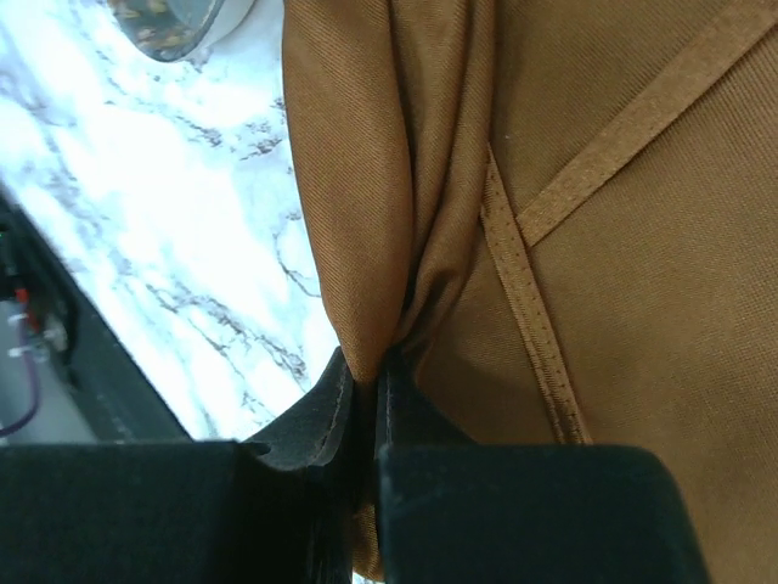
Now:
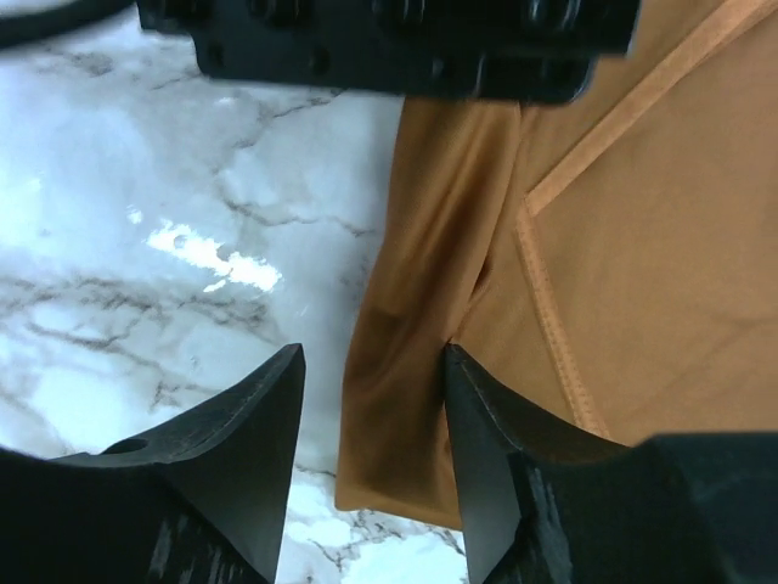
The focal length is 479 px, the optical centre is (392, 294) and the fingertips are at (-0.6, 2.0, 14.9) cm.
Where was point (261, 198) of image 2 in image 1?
[303, 269]
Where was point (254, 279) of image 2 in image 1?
[298, 337]
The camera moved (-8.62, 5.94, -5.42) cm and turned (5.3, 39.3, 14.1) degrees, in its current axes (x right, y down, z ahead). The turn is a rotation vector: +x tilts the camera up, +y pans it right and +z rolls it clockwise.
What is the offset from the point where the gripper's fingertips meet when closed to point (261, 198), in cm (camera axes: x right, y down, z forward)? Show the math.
Same point in image 1: (303, 269)
Lens distortion: small
Corrected for the turn = (303, 269) rotated by (-5.3, -39.3, -14.1) degrees = (-171, 405)
Shift in x = -171 - 261 = -432 px
Pixels from centre = -171 - 392 = -563 px
Depth = (focal length × move right - pixels from centre × move ahead) / shift = (479 × (-8.62) - (-563) × (-5.42)) / (-432) = (-4128.98 - 3051.46) / (-432) = -7180.44 / (-432) = 16.6 cm
Right of the camera = (x - centre x) × depth / focal length = (261 - 392) × 16.6 / 479 = -4.5 cm
Down from the camera = (y - centre y) × depth / focal length = (198 - 294) × 16.6 / 479 = -3.3 cm
From the fingertips = (right, down, depth) - fingertips = (-4.5, -3.3, 16.6) - (-0.6, 2.0, 14.9) = (-3.9, -5.3, 1.7) cm
If I closed now, would that point be between the fingertips? no
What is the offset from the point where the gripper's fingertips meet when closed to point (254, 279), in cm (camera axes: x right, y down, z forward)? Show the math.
Same point in image 1: (298, 337)
Lens distortion: small
Corrected for the turn = (298, 337) rotated by (-5.3, -39.3, -14.1) degrees = (-156, 509)
Shift in x = -156 - 254 = -410 px
Pixels from centre = -156 - 392 = -548 px
Depth = (focal length × move right - pixels from centre × move ahead) / shift = (479 × (-8.62) - (-548) × (-5.42)) / (-410) = (-4128.98 - 2970.16) / (-410) = -7099.14 / (-410) = 17.3 cm
Right of the camera = (x - centre x) × depth / focal length = (254 - 392) × 17.3 / 479 = -5.0 cm
Down from the camera = (y - centre y) × depth / focal length = (279 - 294) × 17.3 / 479 = -0.5 cm
From the fingertips = (right, down, depth) - fingertips = (-5.0, -0.5, 17.3) - (-0.6, 2.0, 14.9) = (-4.4, -2.5, 2.4) cm
If I closed now, would that point be between the fingertips? no
